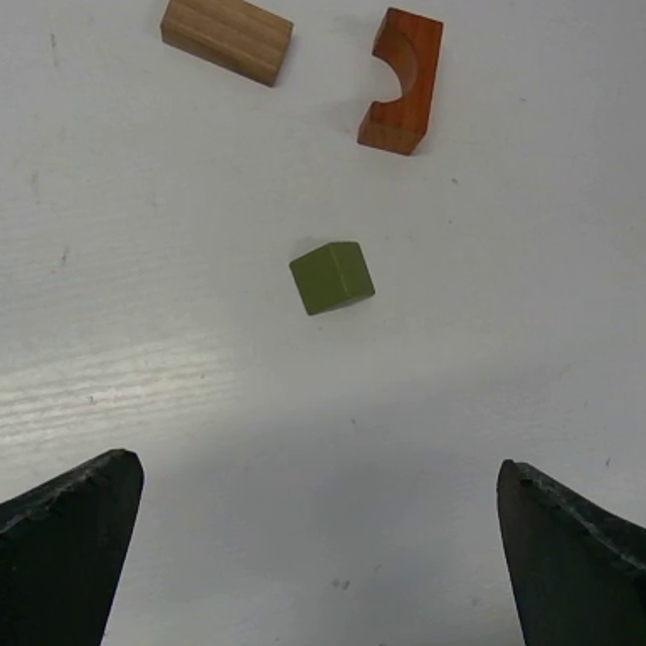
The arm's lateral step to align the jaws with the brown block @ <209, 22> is 6 cm to the left.
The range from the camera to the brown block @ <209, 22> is 32 cm.
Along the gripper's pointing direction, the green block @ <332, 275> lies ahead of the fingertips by 17 cm.
